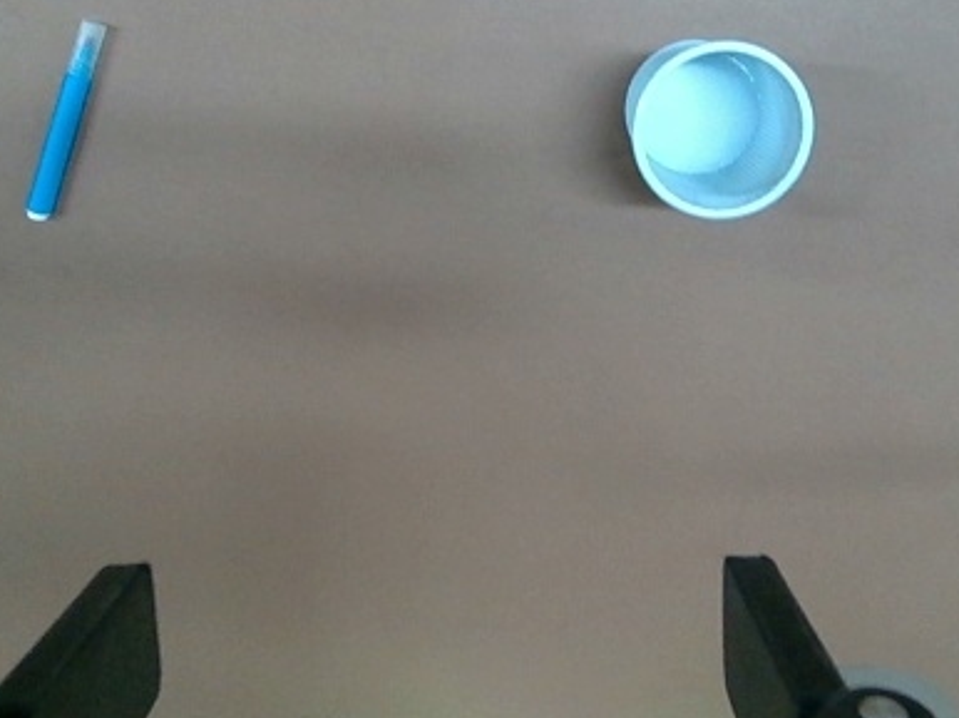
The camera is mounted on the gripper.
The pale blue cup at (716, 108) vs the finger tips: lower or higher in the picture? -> In the picture, the pale blue cup at (716, 108) appears higher than the finger tips.
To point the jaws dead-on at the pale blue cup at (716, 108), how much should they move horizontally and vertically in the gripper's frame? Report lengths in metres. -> In the gripper's own frame, pointing the fingers straight at the pale blue cup at (716, 108) calls for a shift of 0.139 metres right and 0.081 metres up.
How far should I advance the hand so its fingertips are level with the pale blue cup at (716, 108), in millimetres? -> The pale blue cup at (716, 108) is 413 millimetres ahead.
